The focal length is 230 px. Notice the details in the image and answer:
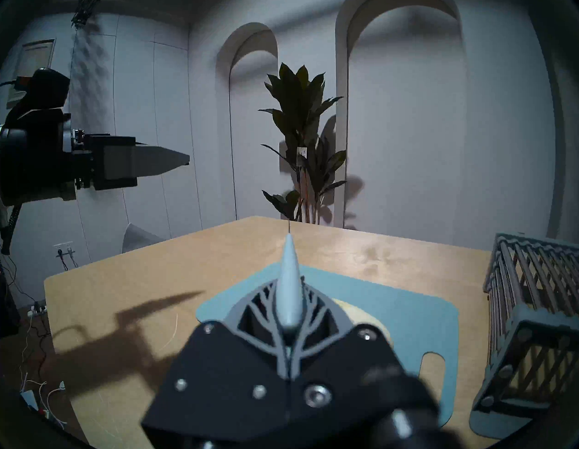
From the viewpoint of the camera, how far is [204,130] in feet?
7.57

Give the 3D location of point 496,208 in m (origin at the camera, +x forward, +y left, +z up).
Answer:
(1.059, -1.133, 0.086)

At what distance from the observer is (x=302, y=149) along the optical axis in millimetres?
1481

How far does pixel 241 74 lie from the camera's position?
2091mm

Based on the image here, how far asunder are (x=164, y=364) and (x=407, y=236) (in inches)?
64.88

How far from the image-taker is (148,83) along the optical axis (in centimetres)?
191.7

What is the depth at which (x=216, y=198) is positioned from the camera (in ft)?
8.00

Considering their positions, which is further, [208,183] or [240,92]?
[208,183]

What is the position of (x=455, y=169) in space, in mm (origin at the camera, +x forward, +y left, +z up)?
(1268, -1026, 342)

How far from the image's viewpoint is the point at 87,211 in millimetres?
1660

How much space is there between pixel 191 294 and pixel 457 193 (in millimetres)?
1571

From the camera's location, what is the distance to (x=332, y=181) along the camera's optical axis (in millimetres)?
1603

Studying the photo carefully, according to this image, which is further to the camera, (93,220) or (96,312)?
(93,220)

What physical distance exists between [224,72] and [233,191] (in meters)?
1.24

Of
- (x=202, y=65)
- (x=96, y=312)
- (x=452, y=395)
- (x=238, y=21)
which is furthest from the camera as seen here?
(x=202, y=65)

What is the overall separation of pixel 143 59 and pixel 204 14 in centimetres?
84.2

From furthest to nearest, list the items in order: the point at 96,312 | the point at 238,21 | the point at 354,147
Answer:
1. the point at 238,21
2. the point at 354,147
3. the point at 96,312

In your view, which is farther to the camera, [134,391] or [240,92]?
[240,92]

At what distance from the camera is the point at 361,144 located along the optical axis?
1.59m

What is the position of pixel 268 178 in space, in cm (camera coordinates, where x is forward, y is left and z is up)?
(215.1, 19.9, 44.8)

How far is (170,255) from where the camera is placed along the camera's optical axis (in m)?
0.44

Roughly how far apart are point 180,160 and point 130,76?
97.08 inches

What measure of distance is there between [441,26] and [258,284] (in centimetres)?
184.5
